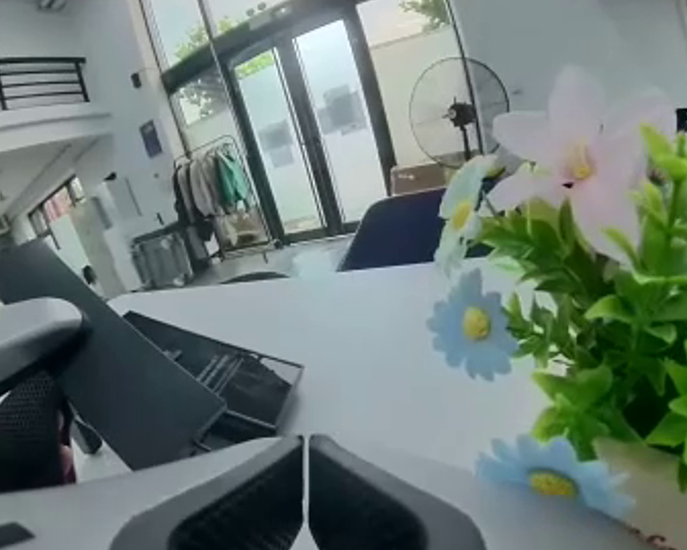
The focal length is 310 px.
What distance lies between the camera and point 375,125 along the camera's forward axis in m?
3.04

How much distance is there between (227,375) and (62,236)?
668.1 cm

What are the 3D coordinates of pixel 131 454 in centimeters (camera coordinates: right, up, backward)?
(-8.6, -7.5, -9.9)

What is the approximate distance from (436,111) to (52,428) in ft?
8.62

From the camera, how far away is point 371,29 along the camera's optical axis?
2.68 meters

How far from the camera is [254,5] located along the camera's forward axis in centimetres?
275.6

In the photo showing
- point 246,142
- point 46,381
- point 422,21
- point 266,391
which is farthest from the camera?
point 246,142

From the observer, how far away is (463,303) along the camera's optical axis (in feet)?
0.32

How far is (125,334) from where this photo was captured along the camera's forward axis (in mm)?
131

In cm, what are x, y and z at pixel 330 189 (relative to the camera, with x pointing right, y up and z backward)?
(-14.2, 97.7, -345.4)

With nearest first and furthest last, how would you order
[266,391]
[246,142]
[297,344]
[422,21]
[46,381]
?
[46,381], [266,391], [297,344], [422,21], [246,142]

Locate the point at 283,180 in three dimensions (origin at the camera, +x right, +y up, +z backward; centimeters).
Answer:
(-70.5, 112.9, -356.5)

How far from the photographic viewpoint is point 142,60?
3028mm

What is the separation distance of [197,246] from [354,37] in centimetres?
304.3

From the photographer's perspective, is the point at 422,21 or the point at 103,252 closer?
the point at 422,21

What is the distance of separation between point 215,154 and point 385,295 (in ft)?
11.06

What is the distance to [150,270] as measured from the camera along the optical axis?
371.0 cm

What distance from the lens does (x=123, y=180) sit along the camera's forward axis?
3.79 m

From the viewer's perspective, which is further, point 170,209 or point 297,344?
point 170,209

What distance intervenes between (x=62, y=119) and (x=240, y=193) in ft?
9.04

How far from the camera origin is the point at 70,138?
3.01 m

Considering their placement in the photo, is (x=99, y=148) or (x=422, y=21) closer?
(x=422, y=21)

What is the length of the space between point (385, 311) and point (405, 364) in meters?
0.10
